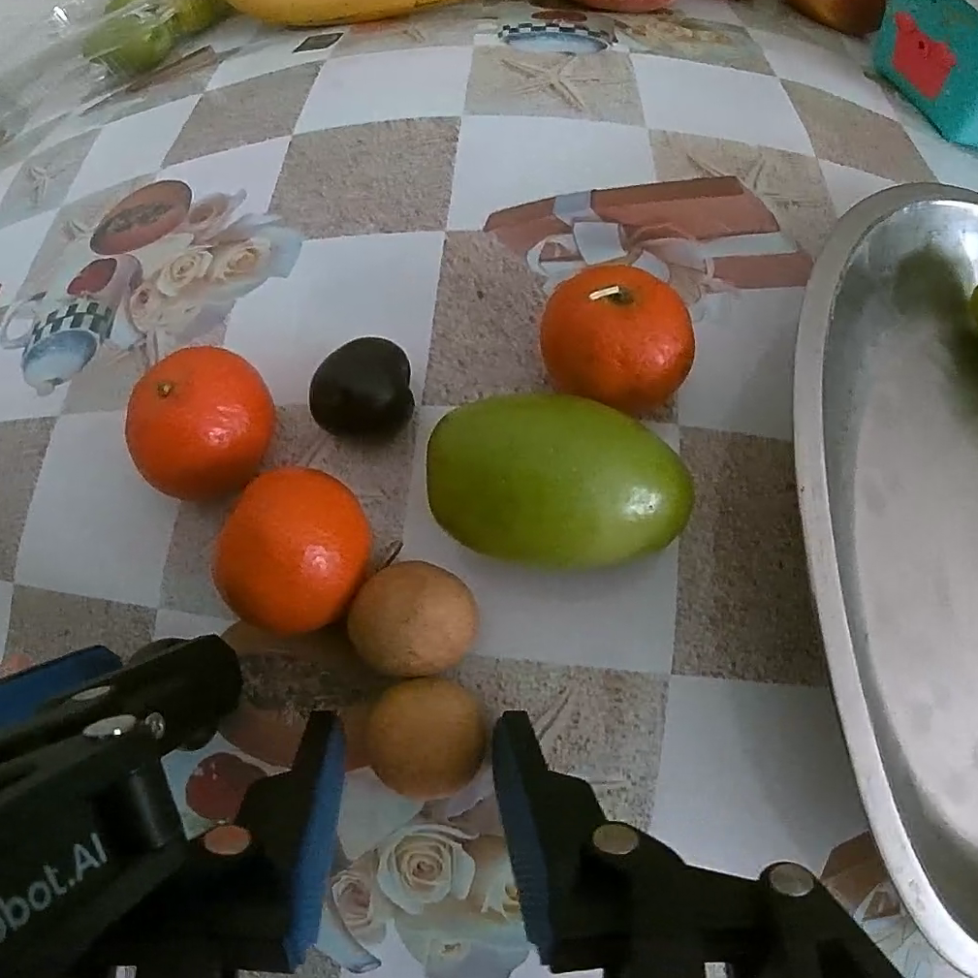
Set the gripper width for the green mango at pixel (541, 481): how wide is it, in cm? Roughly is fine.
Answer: 4 centimetres
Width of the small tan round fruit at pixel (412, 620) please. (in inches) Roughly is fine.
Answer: 1 inch
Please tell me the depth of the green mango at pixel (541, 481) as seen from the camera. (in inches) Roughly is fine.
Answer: 4 inches
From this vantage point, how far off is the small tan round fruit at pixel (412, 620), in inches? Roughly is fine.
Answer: 5 inches
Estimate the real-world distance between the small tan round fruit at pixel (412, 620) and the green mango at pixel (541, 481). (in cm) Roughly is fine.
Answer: 4 centimetres
